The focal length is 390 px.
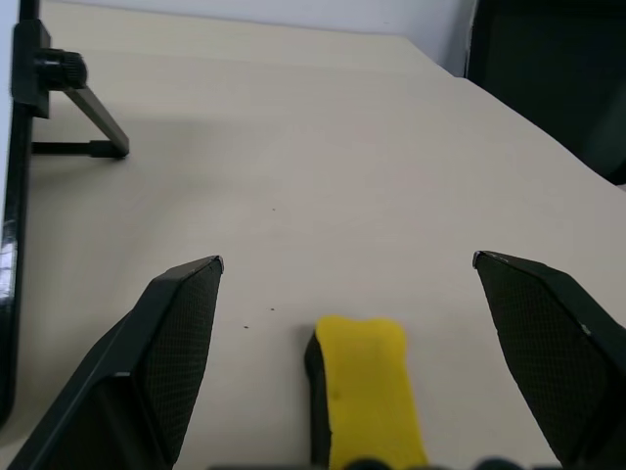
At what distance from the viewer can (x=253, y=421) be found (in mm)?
134

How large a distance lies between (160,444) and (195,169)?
7.75 inches

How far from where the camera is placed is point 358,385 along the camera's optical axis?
13.2 centimetres

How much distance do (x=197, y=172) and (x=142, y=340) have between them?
19.0 centimetres

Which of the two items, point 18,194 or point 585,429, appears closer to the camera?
point 585,429

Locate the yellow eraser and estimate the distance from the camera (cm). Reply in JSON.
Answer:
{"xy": [368, 393], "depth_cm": 13.1}

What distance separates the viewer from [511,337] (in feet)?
0.282

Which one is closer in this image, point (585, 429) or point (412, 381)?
point (585, 429)

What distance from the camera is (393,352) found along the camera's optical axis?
0.467ft

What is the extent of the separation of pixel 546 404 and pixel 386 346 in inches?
2.89

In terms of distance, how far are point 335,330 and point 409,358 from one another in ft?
0.109

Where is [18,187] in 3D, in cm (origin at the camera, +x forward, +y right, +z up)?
(13.4, -10.1, 1.6)

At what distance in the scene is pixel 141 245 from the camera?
0.184 meters

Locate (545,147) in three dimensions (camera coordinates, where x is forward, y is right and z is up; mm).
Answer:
(369, 229, 84)

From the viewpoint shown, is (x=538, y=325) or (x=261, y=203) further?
(x=261, y=203)

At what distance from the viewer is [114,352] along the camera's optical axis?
6.1cm

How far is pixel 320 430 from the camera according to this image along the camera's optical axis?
0.128 meters

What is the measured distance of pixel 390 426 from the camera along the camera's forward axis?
0.408ft
